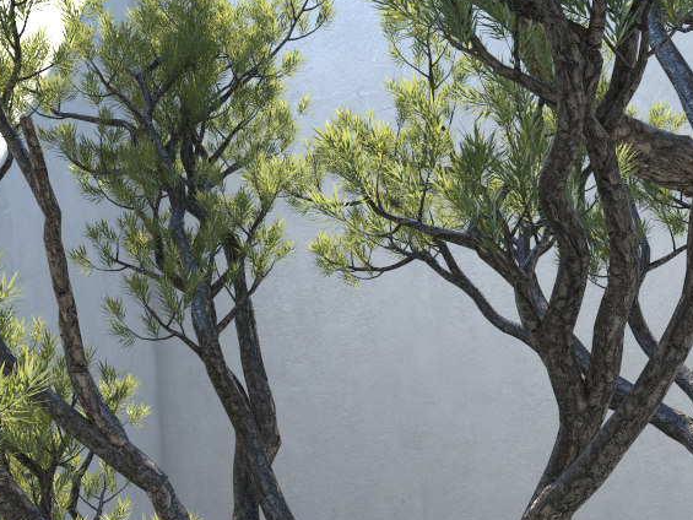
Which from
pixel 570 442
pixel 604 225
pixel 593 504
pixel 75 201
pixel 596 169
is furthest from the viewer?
pixel 593 504

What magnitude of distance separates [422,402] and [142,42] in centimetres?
262

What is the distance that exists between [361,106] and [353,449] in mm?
1358

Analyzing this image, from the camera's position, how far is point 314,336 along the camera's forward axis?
4.30 m

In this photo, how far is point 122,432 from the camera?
4.49 feet

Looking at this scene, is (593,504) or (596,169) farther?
(593,504)

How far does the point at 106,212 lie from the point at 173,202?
218 centimetres

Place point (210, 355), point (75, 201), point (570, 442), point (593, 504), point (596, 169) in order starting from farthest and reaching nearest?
point (593, 504)
point (75, 201)
point (210, 355)
point (570, 442)
point (596, 169)

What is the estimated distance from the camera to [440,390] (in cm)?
424

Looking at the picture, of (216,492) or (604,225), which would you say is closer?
(604,225)

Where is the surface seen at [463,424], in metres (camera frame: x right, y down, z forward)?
(0.46, 0.65, 4.22)

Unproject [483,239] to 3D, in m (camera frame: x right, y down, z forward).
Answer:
(0.12, -0.02, 0.97)

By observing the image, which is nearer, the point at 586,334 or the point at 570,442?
the point at 570,442

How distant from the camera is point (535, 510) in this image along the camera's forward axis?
979 mm

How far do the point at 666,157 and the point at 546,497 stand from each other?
535 mm

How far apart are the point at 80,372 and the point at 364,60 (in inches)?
122

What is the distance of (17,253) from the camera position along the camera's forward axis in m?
3.13

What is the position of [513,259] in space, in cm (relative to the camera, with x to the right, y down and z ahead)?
(15, 0, 95)

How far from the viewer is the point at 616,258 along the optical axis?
35.7 inches

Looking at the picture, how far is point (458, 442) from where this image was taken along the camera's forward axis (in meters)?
4.23

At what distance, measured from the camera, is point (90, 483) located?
6.59ft

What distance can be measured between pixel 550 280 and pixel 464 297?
1.12ft

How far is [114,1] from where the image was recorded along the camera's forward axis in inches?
165
